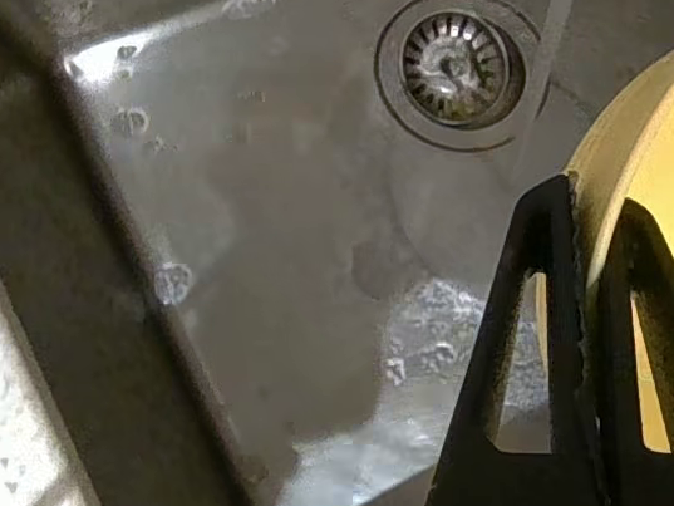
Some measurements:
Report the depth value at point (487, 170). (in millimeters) 533 mm
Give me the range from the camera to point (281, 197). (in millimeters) 536 mm
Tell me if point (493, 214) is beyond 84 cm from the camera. no
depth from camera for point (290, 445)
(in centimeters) 49.1 cm
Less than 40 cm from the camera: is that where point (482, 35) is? no
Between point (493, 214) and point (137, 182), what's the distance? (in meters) 0.223 m
